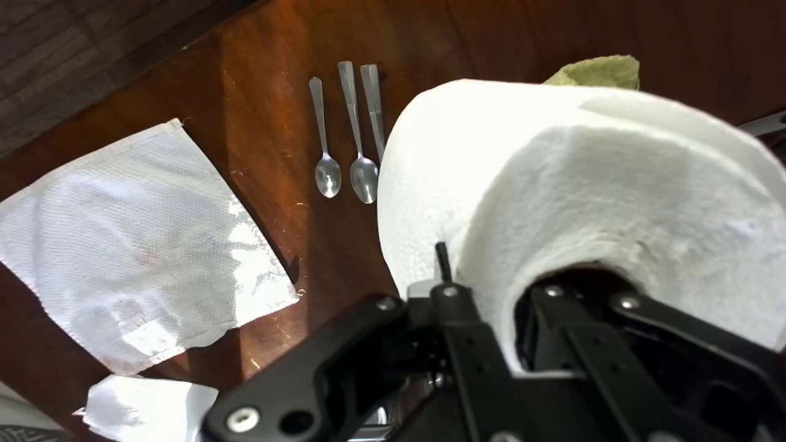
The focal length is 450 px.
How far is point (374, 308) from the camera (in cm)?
11.8
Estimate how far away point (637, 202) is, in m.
0.137
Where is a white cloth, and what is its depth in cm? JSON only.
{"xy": [142, 245], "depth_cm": 54.0}
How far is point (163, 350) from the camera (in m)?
0.609
